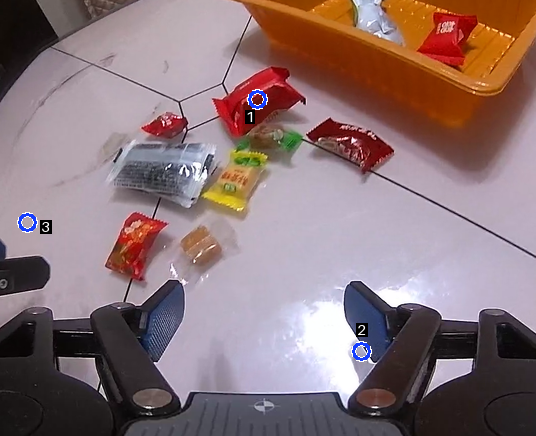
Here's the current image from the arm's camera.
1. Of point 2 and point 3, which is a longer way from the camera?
Point 3.
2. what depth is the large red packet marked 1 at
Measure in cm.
About 27.7 cm.
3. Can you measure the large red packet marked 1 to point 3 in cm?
About 23.8 cm.
